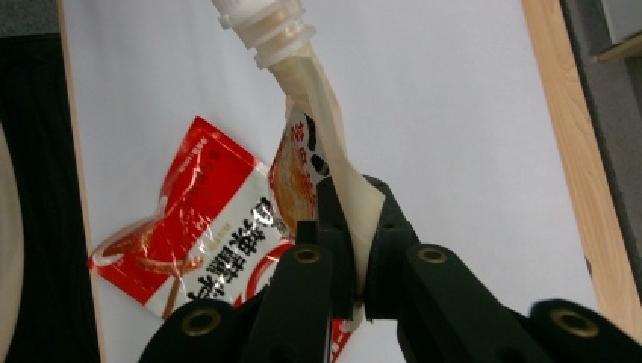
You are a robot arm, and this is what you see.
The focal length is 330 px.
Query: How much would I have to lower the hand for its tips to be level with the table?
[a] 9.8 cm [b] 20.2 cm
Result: b
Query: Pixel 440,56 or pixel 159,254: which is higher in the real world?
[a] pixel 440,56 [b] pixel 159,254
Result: b
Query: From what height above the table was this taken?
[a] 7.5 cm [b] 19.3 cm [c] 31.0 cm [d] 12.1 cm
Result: c
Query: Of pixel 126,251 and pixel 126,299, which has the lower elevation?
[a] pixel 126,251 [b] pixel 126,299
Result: b
